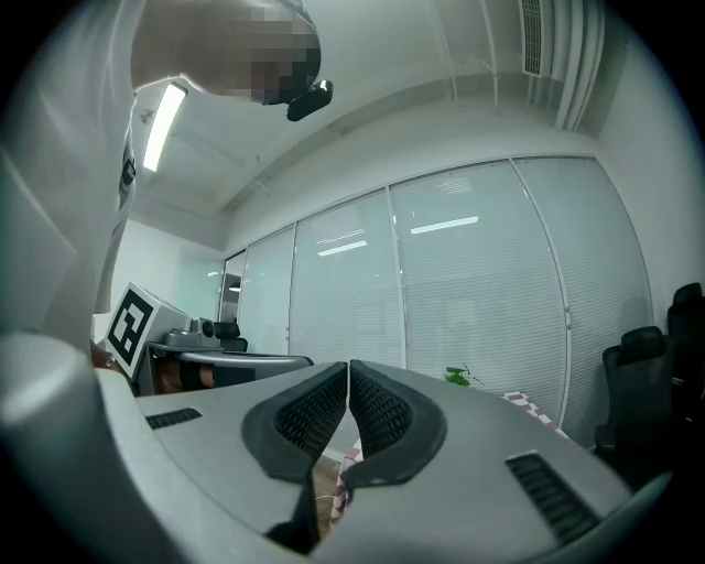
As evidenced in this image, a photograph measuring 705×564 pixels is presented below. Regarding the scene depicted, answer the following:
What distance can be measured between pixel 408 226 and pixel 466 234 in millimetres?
421

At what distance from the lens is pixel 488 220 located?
36.10 inches

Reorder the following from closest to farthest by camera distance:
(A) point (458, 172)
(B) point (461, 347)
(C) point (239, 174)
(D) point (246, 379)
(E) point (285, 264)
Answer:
(D) point (246, 379) → (B) point (461, 347) → (A) point (458, 172) → (E) point (285, 264) → (C) point (239, 174)

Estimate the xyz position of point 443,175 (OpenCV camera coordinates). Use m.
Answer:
(0.732, -0.835, 1.124)

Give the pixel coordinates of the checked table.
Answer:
[532,409]

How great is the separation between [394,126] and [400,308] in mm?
1934

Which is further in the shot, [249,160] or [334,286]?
[249,160]

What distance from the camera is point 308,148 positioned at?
6.366ft

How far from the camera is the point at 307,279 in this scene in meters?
1.508

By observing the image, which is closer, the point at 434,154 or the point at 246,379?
the point at 246,379

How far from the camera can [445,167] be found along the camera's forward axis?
43.36 inches

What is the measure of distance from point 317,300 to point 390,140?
5.789 feet

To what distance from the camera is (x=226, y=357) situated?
3.97 inches

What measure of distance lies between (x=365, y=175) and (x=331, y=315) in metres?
1.331

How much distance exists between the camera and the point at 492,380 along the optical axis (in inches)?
28.97

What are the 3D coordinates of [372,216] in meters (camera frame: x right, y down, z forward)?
(0.168, -0.522, 1.338)

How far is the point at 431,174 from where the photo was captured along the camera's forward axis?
116.7 centimetres

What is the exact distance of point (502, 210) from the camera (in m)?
0.872
